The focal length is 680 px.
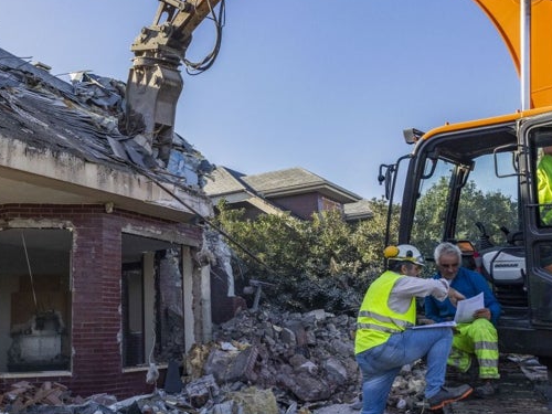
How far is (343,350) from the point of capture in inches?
410

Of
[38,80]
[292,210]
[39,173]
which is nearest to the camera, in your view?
[39,173]

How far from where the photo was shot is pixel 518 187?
5.39m

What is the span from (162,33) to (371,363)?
5.50 metres

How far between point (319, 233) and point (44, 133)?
7.72 metres

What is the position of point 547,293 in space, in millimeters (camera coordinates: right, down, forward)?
(1840, 601, 5198)

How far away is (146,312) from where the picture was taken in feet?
34.8

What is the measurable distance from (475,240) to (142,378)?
491 cm

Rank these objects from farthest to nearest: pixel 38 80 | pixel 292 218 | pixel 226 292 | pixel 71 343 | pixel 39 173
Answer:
pixel 292 218
pixel 226 292
pixel 38 80
pixel 71 343
pixel 39 173

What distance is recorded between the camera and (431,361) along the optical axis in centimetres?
561

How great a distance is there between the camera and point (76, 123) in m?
9.33

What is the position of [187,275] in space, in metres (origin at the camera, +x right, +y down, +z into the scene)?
(-1.44, 1.09, 10.71)

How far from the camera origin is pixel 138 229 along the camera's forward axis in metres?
9.41

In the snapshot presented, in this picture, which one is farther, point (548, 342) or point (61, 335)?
point (61, 335)

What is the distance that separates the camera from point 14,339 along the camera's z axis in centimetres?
1238

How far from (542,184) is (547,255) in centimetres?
51

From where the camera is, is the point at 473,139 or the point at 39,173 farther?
the point at 39,173

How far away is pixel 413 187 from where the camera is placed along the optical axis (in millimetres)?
5899

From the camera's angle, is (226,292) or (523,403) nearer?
(523,403)

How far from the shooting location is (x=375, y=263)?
13710mm

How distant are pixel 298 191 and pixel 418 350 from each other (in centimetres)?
2049

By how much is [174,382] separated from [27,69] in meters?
5.74

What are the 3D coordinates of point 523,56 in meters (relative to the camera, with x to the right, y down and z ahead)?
(1.86, -1.17, 5.71)
